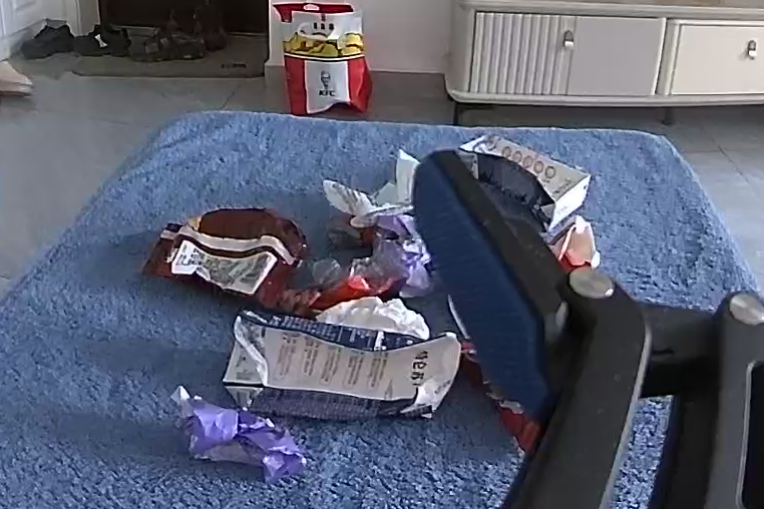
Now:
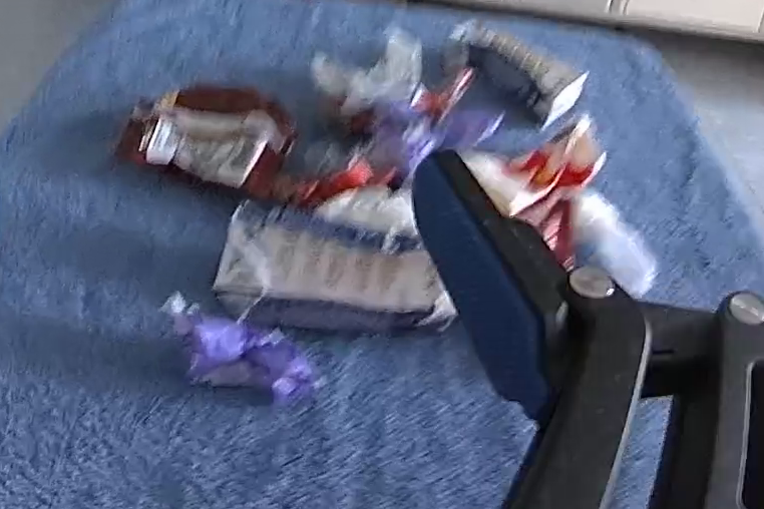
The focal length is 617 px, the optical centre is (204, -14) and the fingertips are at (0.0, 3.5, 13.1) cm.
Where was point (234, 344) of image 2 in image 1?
[229, 426]
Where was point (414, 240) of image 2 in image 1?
[404, 334]
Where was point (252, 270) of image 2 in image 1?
[255, 366]
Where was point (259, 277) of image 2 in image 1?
[261, 371]
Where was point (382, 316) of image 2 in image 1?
[370, 404]
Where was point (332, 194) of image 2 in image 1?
[333, 303]
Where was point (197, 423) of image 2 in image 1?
[196, 492]
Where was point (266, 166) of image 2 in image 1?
[276, 279]
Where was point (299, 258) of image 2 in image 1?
[298, 355]
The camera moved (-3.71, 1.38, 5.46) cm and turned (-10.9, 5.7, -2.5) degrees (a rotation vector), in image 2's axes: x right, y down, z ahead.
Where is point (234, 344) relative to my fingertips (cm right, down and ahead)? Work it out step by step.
Match in image 1: (229, 426)
Lens distortion: large, but it has little effect on this depth
With the camera's turn undone = (229, 426) rotated by (10.9, -5.7, 2.5) degrees = (153, 268)
Shift in x = 153 − 234 = -81 px
Pixels from centre = 153 − 204 = -51 px
Depth = (focal length × move right − pixels from centre × move ahead) / shift = (617 × (-3.71) − (-51) × 5.46) / (-81) = (-2289.07 − (-278.46)) / (-81) = -2010.61 / (-81) = 24.8 cm
Right of the camera ≈ 1.4 cm
Down from the camera ≈ 16.4 cm
From the fingertips = (right, down, depth) − fingertips = (1.4, 16.4, 24.8) − (0.0, 3.5, 13.1) = (1.4, 12.9, 11.7) cm
Would the fingertips close on that exact spot? no
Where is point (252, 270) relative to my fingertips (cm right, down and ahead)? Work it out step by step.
Match in image 1: (255, 366)
Lens distortion: large, but it has little effect on this depth
With the camera's turn undone = (255, 366) rotated by (10.9, -5.7, 2.5) degrees = (179, 219)
Shift in x = 179 − 252 = -73 px
Pixels from centre = 179 − 204 = -25 px
Depth = (focal length × move right − pixels from centre × move ahead) / shift = (617 × (-3.71) − (-25) × 5.46) / (-73) = (-2289.07 − (-136.5)) / (-73) = -2152.57 / (-73) = 29.5 cm
Right of the camera ≈ 2.5 cm
Down from the camera ≈ 14.7 cm
From the fingertips = (right, down, depth) − fingertips = (2.5, 14.7, 29.5) − (0.0, 3.5, 13.1) = (2.5, 11.2, 16.4) cm
Would the fingertips close on that exact spot? no
